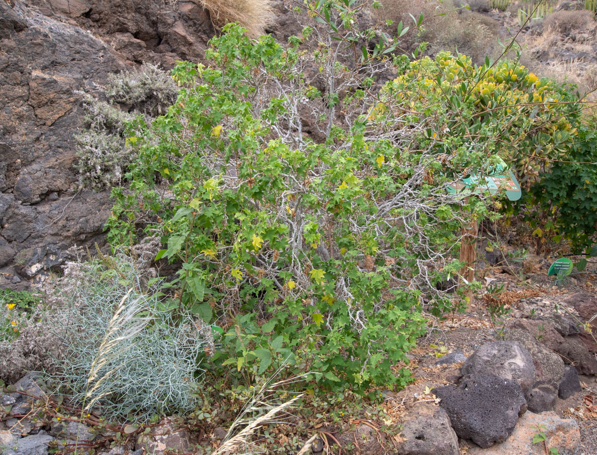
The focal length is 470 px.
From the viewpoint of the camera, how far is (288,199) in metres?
2.96

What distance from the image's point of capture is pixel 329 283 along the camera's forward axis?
105 inches

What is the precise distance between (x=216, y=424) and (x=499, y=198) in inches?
105

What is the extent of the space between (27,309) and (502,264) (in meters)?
4.76

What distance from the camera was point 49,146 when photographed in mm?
4129

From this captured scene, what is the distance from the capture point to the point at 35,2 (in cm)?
488

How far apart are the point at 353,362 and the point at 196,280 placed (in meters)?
1.00

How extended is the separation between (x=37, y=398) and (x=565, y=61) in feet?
41.7

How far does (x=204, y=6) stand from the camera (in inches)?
239

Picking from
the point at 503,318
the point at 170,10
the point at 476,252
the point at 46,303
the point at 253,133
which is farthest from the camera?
the point at 170,10

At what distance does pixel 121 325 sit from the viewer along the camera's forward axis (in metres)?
2.09

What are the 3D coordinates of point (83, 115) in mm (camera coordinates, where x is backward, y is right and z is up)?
(-4344, -1980, 1035)

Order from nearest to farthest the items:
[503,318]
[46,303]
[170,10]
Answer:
[46,303]
[503,318]
[170,10]

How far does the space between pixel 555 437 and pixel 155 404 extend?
2.30 metres

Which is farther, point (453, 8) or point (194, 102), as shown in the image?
point (453, 8)

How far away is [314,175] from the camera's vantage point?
3.63 meters

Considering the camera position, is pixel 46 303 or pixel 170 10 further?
pixel 170 10

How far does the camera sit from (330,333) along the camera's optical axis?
2.55 metres

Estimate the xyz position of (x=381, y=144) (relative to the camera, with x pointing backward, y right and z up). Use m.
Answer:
(-2.88, 0.51, 0.51)

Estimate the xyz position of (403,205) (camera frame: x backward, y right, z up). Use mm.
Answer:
(-3391, 754, 156)

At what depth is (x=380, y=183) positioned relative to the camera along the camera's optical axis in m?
2.89

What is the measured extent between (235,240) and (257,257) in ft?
1.65

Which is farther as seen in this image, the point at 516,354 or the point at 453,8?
the point at 453,8
